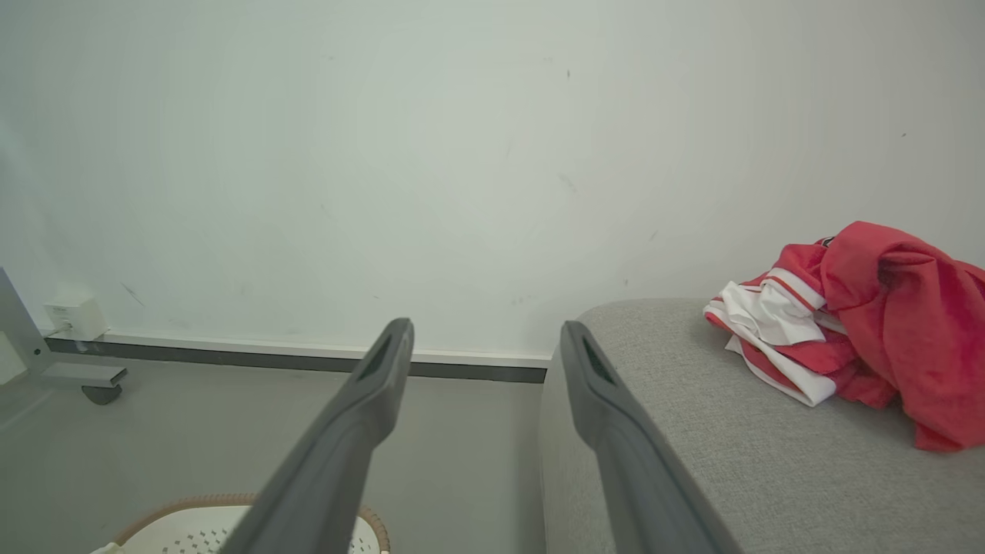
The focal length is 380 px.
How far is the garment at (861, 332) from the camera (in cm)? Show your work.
Real span: about 12.5 cm
Endpoints: (838, 393), (901, 231)
Span in pixels = sqrt((901 - 838)^2 + (393 - 231)^2) = 174 px
Depth = focal length * real span / span in pixels = 380 * 12.5 / 174 = 27.3 cm
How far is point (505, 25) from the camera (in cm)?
53.1
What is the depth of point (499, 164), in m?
0.625
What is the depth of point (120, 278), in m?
0.770
